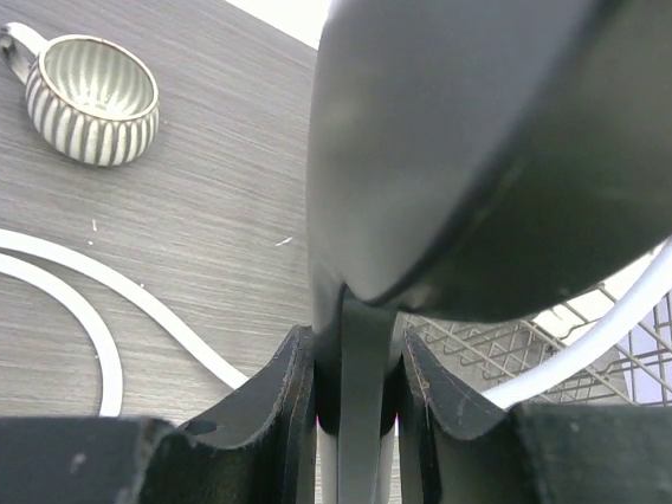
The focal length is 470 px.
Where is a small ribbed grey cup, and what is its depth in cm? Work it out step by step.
Pixel: (90, 91)
Edges: (63, 153), (85, 35)
Apparent span = sqrt((85 - 63)^2 + (153 - 35)^2) = 120 px
Real span: about 10.1 cm
Depth = focal length * real span / apparent span = 470 * 10.1 / 120 = 39.6 cm
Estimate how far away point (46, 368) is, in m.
0.353
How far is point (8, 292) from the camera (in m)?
0.357
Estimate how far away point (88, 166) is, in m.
0.425
